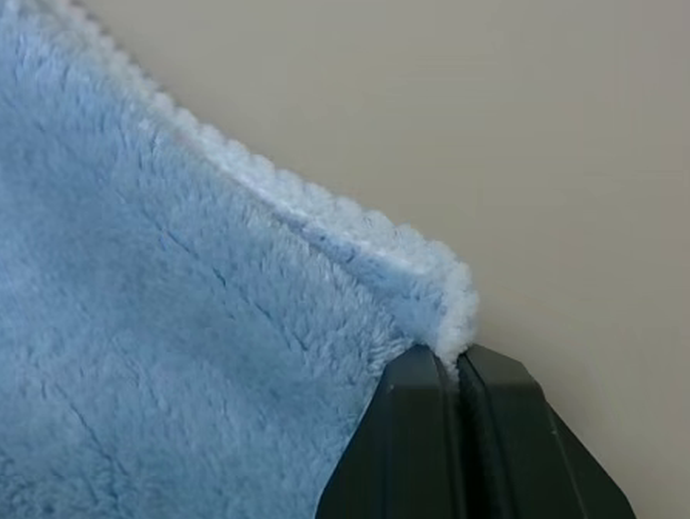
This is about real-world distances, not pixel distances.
**Next, the distance between point <31, 247> and point <6, 169>. Tell me briefly.**
Just about 1.5 centimetres.

**Next, the distance between point <54, 277> and point <25, 122>. Tell me briefly.**
Just about 2.8 centimetres.

**Next, the distance between point <292, 386> and point <159, 450>. Tell me briefly.**
Just about 2.3 centimetres.

**What depth does the camera see point <195, 266> at? Answer in a sentence.**
The depth is 10.0 centimetres.

**Along the viewing direction, how far away is point <292, 386>? Answer in a sentence.**
I'd estimate 9.5 centimetres.

**What's the depth to point <54, 277>? Answer in a sentence.**
It's roughly 10.7 centimetres from the lens.

**From the camera, how far is point <31, 247>? Answer in a sentence.**
The depth is 10.9 centimetres.

